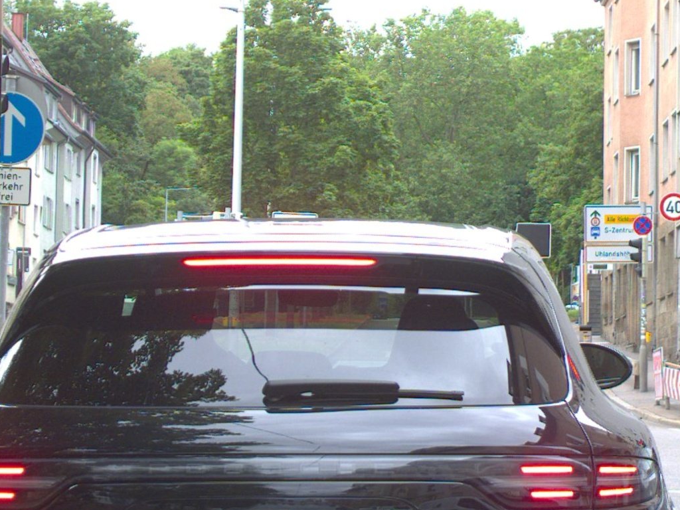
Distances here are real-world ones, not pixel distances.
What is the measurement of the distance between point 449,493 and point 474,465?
0.08 m

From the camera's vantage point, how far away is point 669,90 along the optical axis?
205ft

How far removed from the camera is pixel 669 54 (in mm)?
62599

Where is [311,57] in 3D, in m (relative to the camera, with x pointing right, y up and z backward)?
(-0.77, 5.33, -61.95)

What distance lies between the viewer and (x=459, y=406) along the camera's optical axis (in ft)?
16.2

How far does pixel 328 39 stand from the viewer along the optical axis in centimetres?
6172

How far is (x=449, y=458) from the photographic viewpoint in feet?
16.0

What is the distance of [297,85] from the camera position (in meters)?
63.5

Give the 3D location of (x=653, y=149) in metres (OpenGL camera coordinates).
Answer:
(8.94, 3.00, -64.69)

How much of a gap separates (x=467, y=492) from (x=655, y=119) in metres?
60.3

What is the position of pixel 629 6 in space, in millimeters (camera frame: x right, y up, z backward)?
(9701, 8231, -76076)

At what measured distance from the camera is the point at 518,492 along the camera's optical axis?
4.88 m

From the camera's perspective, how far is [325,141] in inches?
2413

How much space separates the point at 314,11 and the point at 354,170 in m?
4.71

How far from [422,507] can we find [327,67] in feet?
187

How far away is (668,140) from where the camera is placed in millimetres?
62701
